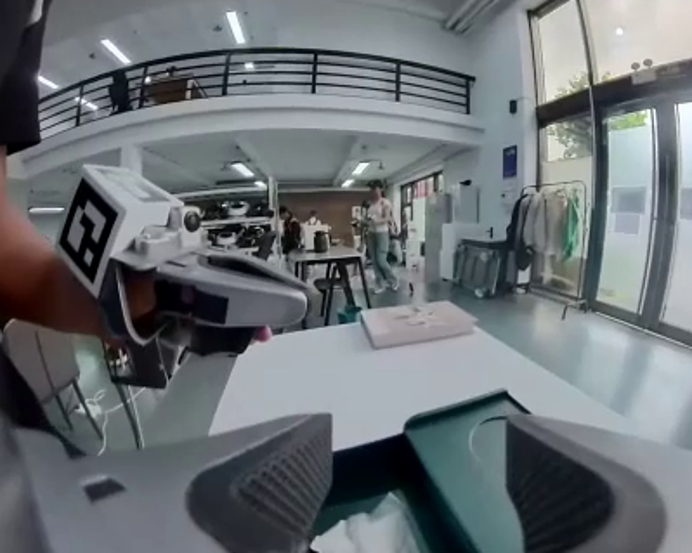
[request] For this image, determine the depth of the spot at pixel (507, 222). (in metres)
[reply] 3.3
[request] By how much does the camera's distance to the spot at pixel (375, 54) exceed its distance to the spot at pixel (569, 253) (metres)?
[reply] 1.2
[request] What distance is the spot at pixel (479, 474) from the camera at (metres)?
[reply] 0.2
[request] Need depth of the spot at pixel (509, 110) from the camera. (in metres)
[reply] 3.0
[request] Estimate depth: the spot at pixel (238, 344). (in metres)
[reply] 0.2
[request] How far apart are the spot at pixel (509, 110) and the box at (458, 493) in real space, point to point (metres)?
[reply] 4.4
